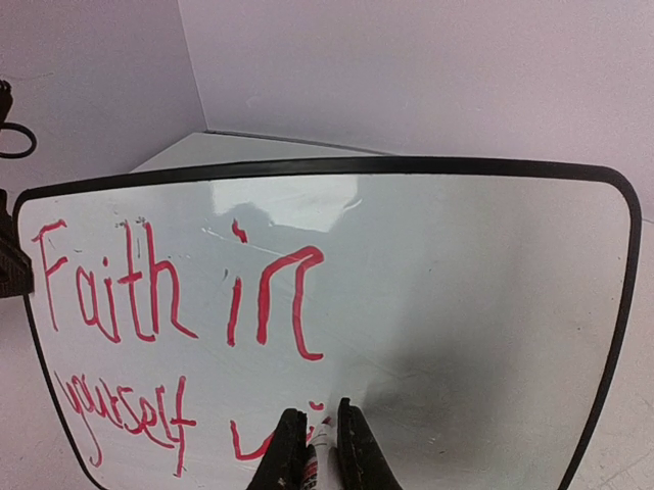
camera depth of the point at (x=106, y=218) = 5.0 in
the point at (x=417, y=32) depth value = 17.1 in
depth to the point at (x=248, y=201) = 4.5 in
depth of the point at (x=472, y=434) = 4.5 in
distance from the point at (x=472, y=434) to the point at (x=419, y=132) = 19.9 in
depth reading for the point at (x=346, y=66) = 20.8 in
